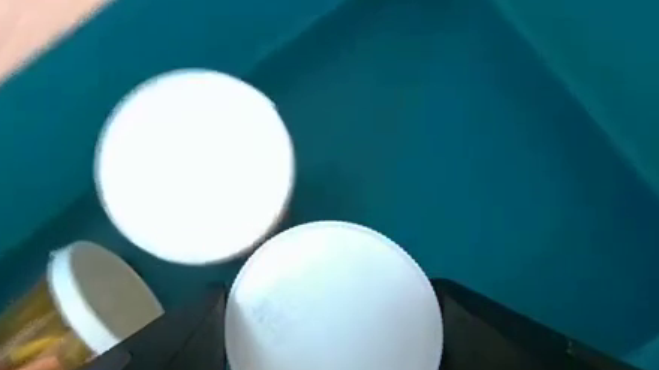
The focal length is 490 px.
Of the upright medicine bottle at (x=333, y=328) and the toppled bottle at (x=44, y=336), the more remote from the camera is the toppled bottle.
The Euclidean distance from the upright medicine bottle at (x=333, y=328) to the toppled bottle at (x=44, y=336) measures 8.8 cm.
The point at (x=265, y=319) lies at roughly 9.8 cm from the camera.
